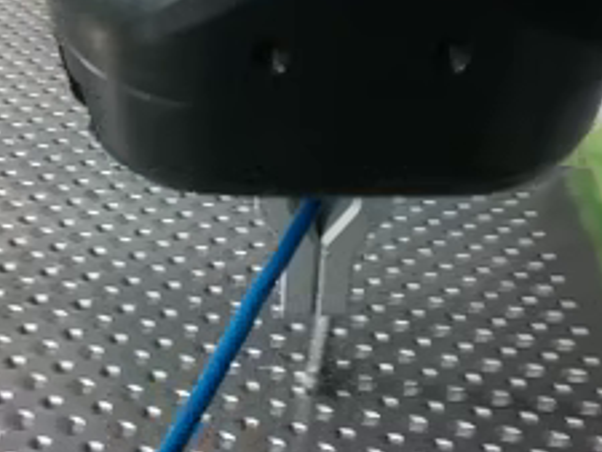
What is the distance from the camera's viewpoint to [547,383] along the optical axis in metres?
0.375

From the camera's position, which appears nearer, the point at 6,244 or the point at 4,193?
the point at 6,244

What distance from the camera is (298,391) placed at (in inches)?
13.84

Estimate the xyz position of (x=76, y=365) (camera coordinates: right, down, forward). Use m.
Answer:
(-0.096, 0.060, 0.342)

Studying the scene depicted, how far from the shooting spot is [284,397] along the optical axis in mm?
344

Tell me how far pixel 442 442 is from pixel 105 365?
0.146 metres

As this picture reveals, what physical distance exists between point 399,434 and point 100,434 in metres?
0.122

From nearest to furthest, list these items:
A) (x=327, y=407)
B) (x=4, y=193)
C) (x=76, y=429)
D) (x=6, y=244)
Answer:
(x=76, y=429) → (x=327, y=407) → (x=6, y=244) → (x=4, y=193)

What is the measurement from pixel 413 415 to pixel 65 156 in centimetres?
25.4

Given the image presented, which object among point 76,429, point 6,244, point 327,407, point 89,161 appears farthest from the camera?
point 89,161

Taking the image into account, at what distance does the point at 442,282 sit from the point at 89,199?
195mm

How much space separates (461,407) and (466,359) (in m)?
0.032

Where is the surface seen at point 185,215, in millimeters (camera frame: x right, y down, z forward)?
(-63, -6, 443)

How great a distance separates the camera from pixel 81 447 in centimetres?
30.9

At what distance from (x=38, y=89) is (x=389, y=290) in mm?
274

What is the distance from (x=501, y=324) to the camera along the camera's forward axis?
407 millimetres

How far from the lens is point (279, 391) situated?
1.137ft

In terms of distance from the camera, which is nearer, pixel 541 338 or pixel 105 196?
pixel 541 338

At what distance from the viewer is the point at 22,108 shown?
50.7cm

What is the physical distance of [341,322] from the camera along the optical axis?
388 millimetres

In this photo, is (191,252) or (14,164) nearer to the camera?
(191,252)

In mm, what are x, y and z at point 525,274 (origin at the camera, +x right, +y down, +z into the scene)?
(119, 26, 441)

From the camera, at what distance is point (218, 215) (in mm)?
445
